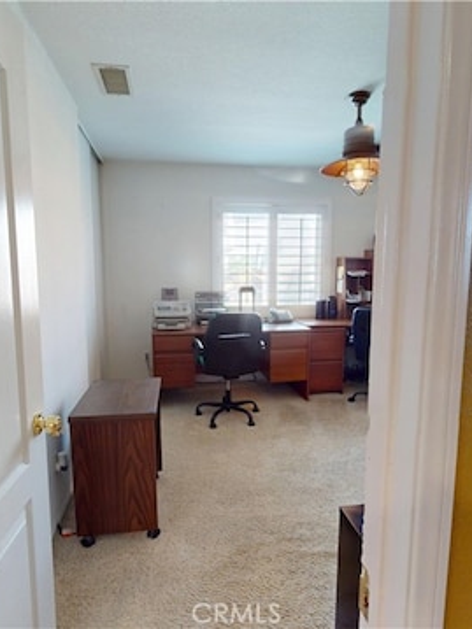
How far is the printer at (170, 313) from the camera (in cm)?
381.6
